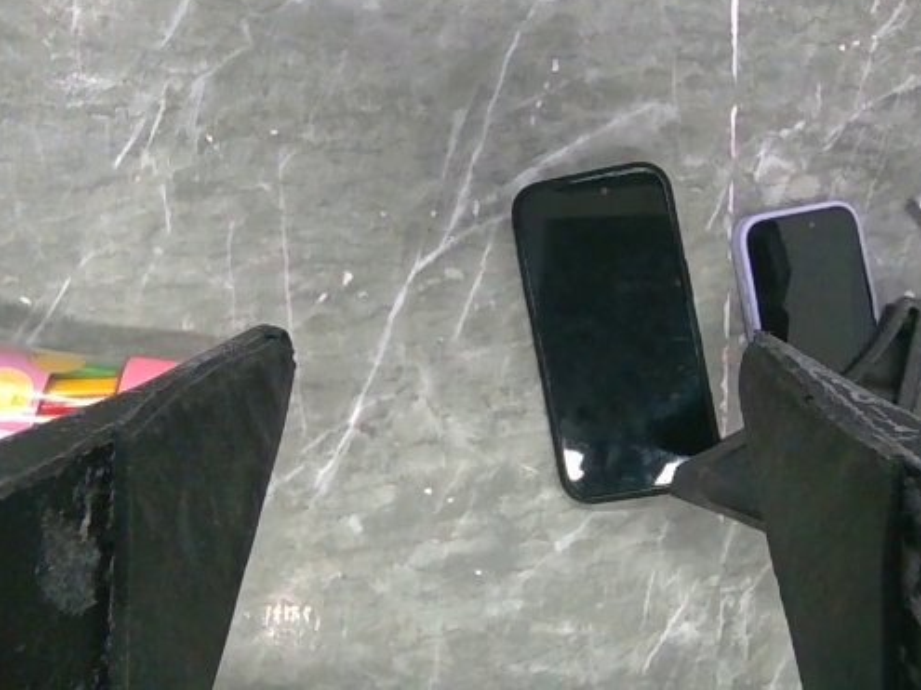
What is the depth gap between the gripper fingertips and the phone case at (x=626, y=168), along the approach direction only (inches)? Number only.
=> 8
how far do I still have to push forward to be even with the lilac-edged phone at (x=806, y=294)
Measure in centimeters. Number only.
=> 17
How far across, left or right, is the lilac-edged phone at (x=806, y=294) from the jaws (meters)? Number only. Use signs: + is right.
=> 0.14
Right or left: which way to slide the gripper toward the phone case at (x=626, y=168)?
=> right
